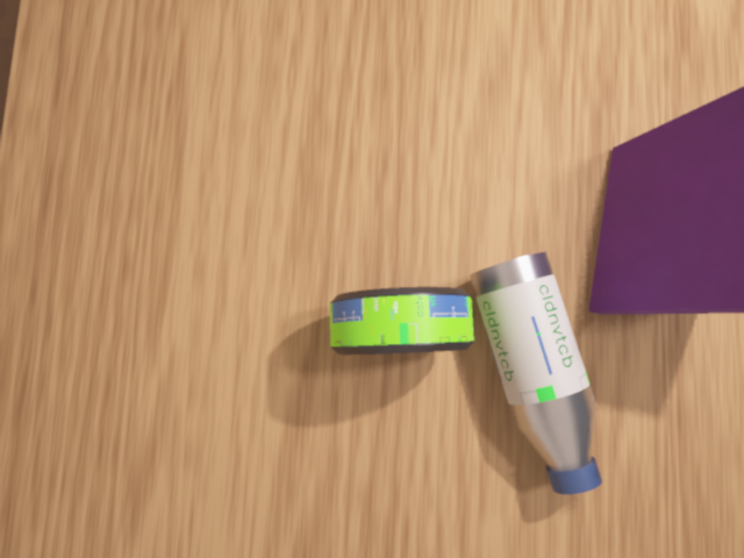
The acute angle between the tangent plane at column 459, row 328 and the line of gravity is 44°.
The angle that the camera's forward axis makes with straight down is 7°.
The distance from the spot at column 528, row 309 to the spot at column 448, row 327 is 0.060 m.
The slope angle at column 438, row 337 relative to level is 25°.
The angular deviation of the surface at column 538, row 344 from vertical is 81°.
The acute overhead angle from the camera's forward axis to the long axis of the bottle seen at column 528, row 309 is 16°.
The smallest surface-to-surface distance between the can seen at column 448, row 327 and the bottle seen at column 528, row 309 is 0.010 m.
